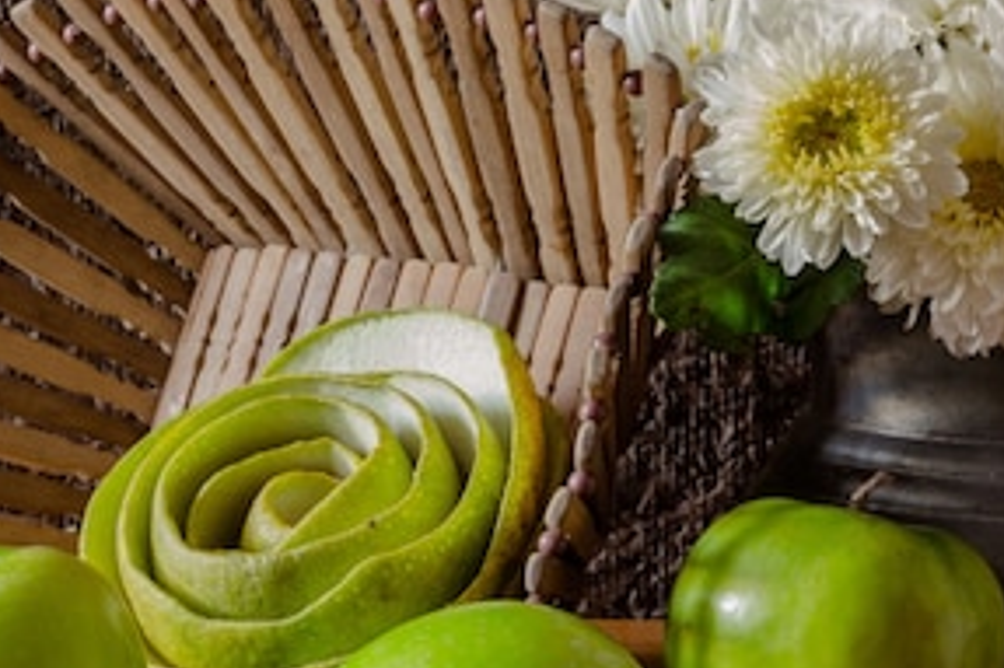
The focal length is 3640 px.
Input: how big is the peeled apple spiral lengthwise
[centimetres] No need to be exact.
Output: 10 cm
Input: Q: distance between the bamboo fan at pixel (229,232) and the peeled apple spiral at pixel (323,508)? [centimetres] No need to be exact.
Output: 15 cm
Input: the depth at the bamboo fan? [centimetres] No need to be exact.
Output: 94 cm
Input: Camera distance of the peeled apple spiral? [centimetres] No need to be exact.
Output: 80 cm
